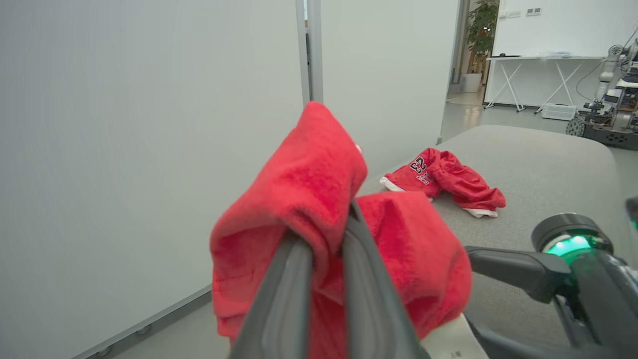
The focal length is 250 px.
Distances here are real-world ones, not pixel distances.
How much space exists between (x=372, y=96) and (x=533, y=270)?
2.984 ft

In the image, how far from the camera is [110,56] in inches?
16.57

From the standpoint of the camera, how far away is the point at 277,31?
24.90 inches

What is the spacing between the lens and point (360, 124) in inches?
38.01

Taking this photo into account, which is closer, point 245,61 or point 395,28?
point 245,61

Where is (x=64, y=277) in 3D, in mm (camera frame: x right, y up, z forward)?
(-517, -216, 456)

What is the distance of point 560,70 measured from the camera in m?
2.960

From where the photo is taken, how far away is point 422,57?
1.139 m

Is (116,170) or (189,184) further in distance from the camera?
(189,184)

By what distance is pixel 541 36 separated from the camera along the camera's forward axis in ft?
9.956

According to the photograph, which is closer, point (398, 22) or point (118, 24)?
point (118, 24)

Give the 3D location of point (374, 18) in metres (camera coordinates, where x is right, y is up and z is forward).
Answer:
(0.191, 0.543, 0.860)

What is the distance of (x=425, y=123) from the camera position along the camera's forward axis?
133.5 cm

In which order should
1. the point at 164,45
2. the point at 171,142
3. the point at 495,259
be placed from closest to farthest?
1. the point at 495,259
2. the point at 164,45
3. the point at 171,142

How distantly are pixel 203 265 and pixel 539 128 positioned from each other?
3.596 metres

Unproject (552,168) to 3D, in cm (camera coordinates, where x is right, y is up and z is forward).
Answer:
(64.8, 0.7, 66.0)

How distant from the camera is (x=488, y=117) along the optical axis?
3.281 m

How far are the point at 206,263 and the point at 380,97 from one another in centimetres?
86.2

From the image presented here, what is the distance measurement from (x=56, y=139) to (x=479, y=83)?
5239mm

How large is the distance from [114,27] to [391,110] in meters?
0.954

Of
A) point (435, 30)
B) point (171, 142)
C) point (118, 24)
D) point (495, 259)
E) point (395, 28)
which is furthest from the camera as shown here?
point (435, 30)

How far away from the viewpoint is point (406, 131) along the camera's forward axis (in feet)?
4.004

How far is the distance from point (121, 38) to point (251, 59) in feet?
0.871
